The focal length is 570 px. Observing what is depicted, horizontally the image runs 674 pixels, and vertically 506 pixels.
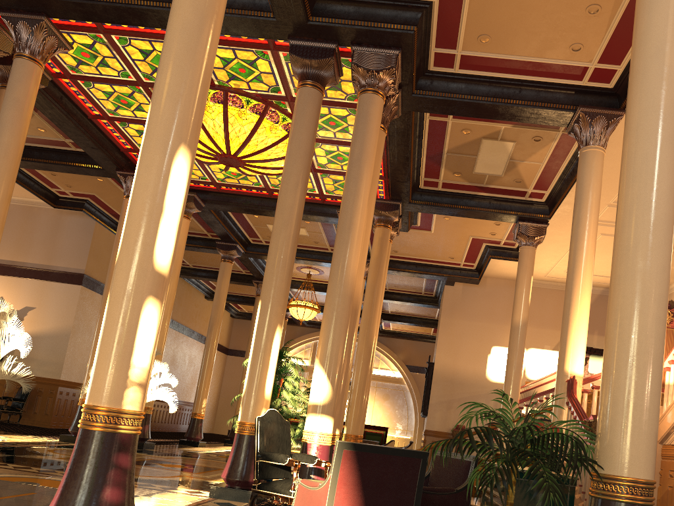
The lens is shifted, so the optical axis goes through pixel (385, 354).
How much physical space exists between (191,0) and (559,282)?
603 inches

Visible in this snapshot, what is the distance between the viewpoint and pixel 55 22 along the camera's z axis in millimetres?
8236

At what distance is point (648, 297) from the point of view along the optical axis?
348cm

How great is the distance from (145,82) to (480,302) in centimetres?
1140

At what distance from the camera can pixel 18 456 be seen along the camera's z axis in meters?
8.17

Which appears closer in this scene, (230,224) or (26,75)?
(26,75)

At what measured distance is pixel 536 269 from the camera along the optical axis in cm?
1672

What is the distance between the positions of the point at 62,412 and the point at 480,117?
44.9 ft

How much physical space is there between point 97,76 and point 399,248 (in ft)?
28.3

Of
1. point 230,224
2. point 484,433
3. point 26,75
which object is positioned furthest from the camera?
point 230,224

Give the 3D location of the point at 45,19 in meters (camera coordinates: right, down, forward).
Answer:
(-4.57, -4.48, 7.65)

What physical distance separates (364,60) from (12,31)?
4.82 m

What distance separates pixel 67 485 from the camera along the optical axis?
11.2 feet

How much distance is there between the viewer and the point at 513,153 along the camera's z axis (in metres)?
10.2

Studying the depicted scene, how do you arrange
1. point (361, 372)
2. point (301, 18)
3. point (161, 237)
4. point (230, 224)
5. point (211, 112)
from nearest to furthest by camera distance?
point (161, 237) → point (301, 18) → point (211, 112) → point (361, 372) → point (230, 224)

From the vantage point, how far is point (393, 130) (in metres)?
9.36

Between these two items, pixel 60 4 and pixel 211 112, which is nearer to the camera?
pixel 60 4

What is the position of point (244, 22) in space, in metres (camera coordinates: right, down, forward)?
(-1.81, -4.23, 7.29)

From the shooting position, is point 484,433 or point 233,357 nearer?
point 484,433

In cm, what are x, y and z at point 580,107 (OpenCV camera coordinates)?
(274, -347, 804)

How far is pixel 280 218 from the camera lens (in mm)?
7260

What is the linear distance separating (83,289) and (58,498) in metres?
14.6

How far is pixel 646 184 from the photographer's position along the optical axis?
3.60m
